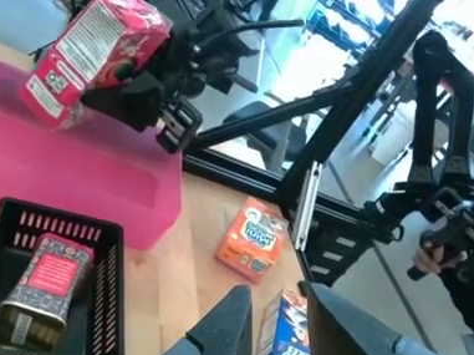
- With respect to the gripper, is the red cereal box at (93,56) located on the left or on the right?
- Left!
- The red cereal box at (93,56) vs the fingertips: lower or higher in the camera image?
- In the camera image, the red cereal box at (93,56) appears higher than the fingertips.
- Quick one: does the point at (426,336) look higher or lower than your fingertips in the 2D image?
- In the 2D image, the point at (426,336) appears lower than the fingertips.
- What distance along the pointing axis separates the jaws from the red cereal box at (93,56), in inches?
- It's 9.8 inches.
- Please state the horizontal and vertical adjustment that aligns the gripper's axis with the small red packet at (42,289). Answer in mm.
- You'd move 155 millimetres left and 87 millimetres down.
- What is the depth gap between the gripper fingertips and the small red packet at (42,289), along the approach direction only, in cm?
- 16.4 centimetres forward.
